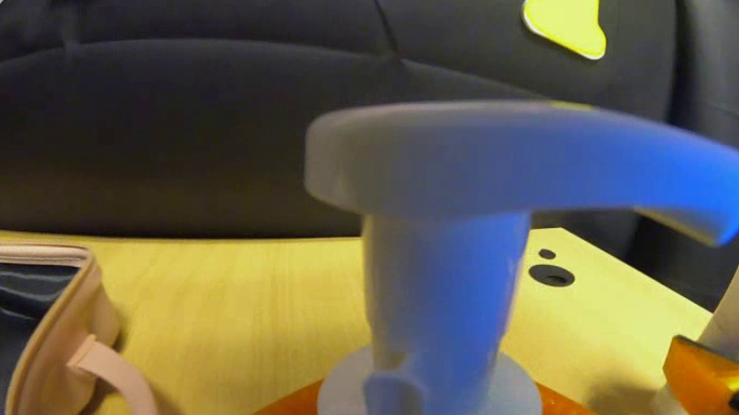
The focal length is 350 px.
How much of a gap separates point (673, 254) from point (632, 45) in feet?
1.37

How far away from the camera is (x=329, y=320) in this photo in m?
0.26

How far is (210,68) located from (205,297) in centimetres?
22.9

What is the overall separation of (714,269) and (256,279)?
69.6 cm

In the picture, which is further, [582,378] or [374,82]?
[374,82]

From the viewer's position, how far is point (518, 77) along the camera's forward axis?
0.34 m

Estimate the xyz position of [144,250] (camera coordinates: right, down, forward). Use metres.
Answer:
(-0.257, 0.052, 0.329)

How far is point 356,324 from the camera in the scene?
25.7cm

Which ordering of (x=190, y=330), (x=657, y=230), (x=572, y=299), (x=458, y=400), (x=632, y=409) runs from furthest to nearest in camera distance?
(x=657, y=230)
(x=572, y=299)
(x=190, y=330)
(x=632, y=409)
(x=458, y=400)

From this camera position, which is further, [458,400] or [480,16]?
[480,16]

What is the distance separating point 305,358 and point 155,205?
0.26 metres

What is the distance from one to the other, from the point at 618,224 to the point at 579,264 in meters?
0.19

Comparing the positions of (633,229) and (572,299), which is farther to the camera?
(633,229)

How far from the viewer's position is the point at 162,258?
0.32m

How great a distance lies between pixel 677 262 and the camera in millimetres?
426

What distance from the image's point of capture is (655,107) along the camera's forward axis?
393 mm

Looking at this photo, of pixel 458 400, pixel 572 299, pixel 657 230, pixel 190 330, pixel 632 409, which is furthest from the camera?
pixel 657 230

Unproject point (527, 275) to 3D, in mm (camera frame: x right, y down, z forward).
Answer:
(171, 85, 343)

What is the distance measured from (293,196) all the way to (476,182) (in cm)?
33.0

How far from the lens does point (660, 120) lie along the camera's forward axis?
1.333 ft

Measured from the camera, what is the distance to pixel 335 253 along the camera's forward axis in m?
0.37

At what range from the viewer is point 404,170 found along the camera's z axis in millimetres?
45

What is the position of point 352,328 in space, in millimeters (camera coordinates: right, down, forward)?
(-16, 105, 252)
